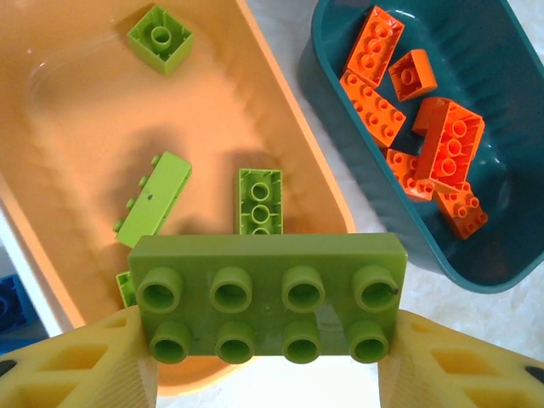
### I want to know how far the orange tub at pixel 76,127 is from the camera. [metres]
0.229 metres.

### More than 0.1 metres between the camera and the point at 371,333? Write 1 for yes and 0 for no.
0

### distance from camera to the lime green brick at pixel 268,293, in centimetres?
I'd estimate 7.9 centimetres.

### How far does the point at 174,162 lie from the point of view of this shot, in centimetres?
Approximately 21.2 centimetres.

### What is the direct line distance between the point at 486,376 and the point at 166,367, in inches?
~6.8 inches

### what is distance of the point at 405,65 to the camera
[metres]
Roughly 0.283 metres from the viewpoint.

